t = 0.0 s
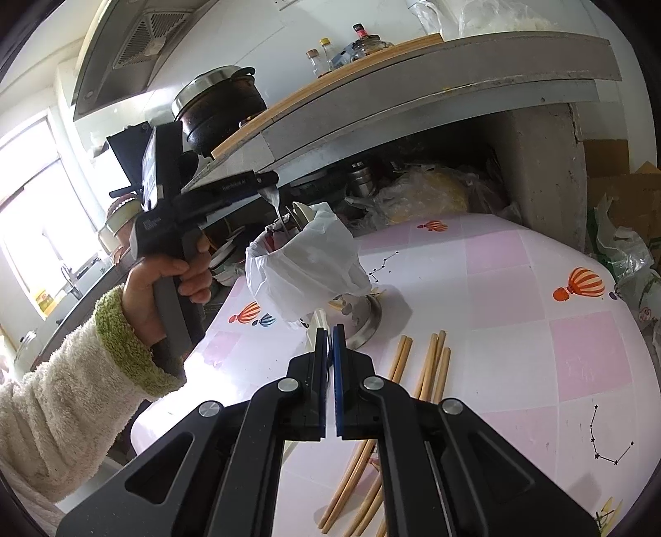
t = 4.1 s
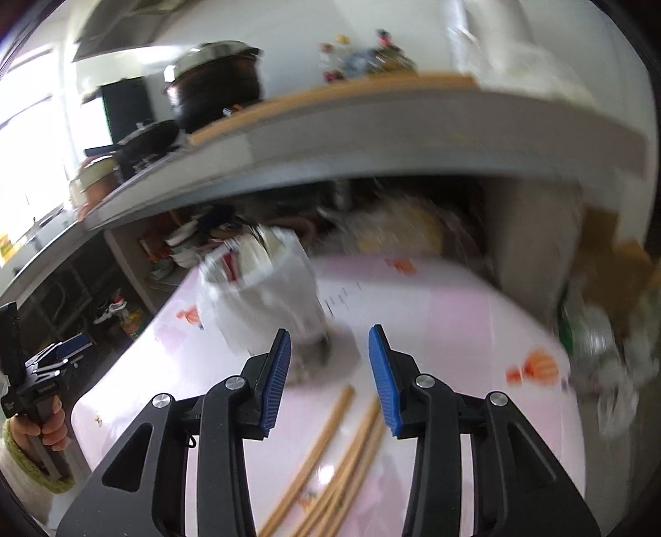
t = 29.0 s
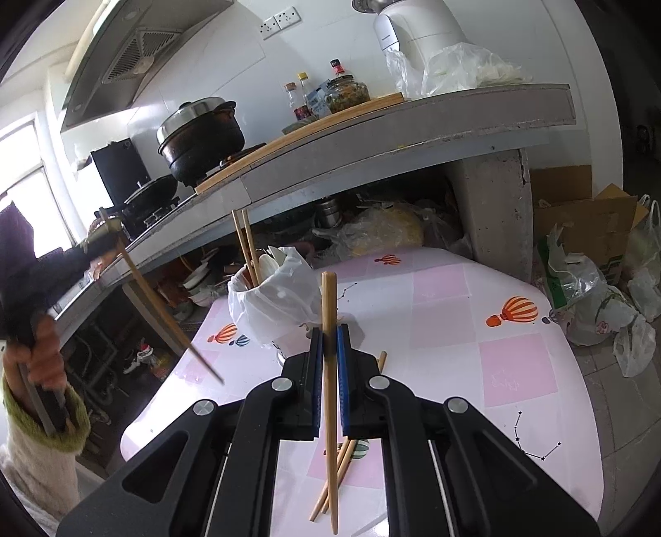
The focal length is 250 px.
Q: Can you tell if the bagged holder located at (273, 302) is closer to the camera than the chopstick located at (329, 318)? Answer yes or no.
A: No.
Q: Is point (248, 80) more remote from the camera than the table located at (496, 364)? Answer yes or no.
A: Yes.
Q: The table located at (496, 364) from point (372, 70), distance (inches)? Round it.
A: Approx. 36 in.
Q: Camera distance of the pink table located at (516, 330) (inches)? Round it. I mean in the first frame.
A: Approx. 8 in.
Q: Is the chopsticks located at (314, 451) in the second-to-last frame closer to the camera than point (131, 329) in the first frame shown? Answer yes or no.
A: No.
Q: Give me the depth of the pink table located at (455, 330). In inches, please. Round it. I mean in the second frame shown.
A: Approx. 12 in.
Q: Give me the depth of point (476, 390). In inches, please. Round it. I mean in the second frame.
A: Approx. 9 in.
